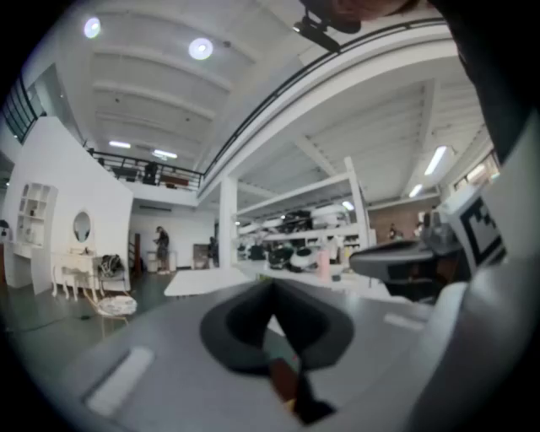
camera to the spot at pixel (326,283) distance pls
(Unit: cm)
Around 88.8 cm.
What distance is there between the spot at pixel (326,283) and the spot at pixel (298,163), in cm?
My estimate is 229.8 cm.
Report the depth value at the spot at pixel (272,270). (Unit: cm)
The depth is 143.1 cm.
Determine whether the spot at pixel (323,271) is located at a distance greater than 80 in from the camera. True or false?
False
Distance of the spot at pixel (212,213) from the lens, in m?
It's 5.487 m away.
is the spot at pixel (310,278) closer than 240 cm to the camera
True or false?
True
